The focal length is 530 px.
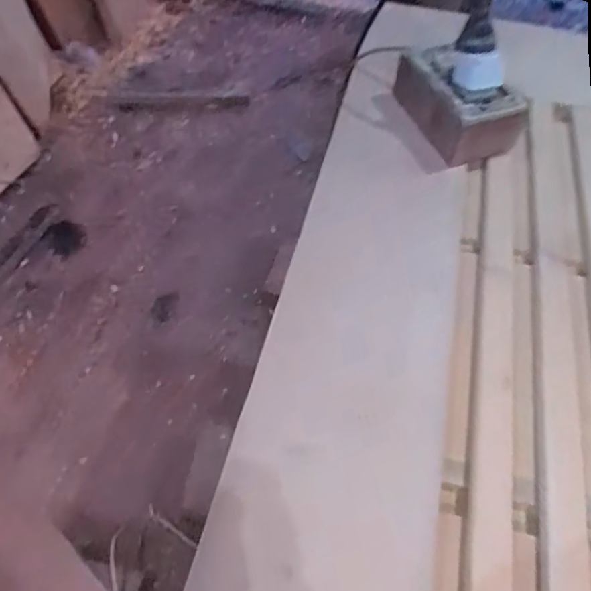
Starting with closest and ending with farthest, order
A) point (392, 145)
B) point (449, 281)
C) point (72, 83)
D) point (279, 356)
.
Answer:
point (279, 356)
point (449, 281)
point (392, 145)
point (72, 83)

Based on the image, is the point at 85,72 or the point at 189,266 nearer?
the point at 189,266

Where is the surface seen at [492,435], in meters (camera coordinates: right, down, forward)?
(0.131, 0.094, 0.353)

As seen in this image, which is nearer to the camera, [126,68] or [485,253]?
[485,253]

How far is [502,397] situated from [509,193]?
0.217 metres

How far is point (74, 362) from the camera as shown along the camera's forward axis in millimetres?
1401

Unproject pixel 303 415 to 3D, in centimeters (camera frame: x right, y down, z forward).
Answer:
(0.6, 8.1, 35.5)

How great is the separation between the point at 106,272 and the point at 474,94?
1283 millimetres

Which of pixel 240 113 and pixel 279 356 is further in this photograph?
pixel 240 113

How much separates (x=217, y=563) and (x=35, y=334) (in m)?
1.279

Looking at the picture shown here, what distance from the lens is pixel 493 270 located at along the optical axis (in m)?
0.429

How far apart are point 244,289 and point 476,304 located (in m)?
1.176

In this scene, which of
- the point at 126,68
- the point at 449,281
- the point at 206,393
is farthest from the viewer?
the point at 126,68

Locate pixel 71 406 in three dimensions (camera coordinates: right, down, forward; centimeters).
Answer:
(-57.9, 28.7, 136.4)

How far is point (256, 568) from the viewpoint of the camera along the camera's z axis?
0.974 feet

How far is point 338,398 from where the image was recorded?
365 mm

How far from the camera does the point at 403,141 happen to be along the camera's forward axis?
1.675 ft

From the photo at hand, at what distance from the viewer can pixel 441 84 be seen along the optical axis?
0.494m

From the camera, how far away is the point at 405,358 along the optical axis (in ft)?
1.266

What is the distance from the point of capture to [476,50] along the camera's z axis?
0.467 meters

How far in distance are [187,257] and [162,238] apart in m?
0.095

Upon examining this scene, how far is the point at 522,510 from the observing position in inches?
13.18

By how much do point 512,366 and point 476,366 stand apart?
0.026 meters
